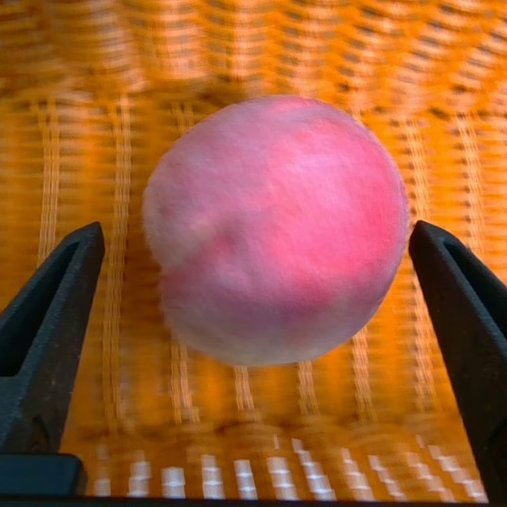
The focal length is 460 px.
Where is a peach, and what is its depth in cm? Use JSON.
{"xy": [276, 212], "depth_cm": 10.8}
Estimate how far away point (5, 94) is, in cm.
16.0
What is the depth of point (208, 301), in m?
0.11
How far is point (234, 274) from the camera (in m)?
0.11
